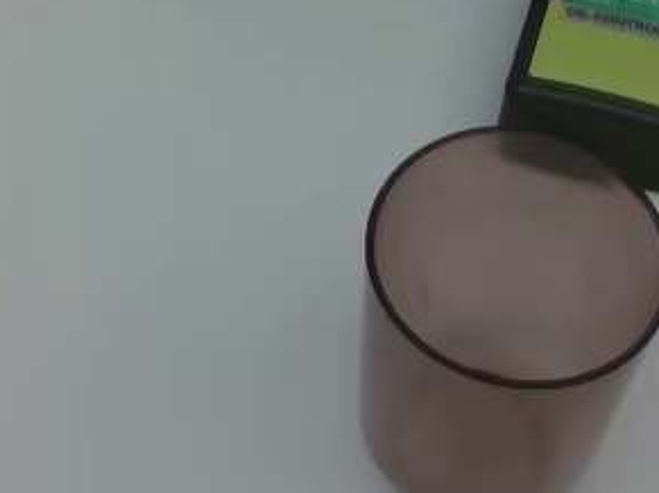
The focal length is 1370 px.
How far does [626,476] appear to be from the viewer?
0.39 meters

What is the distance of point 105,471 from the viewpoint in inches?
15.35

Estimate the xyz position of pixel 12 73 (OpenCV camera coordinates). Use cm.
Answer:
(-10.8, -5.9, 46.3)

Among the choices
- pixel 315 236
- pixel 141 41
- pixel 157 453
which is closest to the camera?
pixel 157 453

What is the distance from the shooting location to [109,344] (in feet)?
1.34

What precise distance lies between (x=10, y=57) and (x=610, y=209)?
231mm

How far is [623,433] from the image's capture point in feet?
1.31

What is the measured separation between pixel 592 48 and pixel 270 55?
11.2cm

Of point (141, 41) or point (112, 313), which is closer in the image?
point (112, 313)

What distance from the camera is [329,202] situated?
1.440 feet

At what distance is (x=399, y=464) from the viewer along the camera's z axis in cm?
37.0

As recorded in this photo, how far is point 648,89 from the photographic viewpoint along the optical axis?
418 millimetres

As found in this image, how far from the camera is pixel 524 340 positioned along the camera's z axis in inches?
15.24

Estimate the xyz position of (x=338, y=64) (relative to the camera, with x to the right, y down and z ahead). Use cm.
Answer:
(0.3, -6.3, 46.9)

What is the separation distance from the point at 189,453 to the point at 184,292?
52 mm

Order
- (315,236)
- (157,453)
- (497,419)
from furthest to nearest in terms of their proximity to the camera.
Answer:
(315,236)
(157,453)
(497,419)

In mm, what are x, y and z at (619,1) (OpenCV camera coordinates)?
(93, -78, 436)

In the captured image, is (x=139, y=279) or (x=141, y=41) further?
(x=141, y=41)

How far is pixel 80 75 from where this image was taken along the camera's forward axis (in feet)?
1.52

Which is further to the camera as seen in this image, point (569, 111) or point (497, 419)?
point (569, 111)

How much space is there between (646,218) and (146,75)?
0.21 meters

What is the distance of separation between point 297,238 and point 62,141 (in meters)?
0.09

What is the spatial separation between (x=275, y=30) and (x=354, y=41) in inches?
1.11
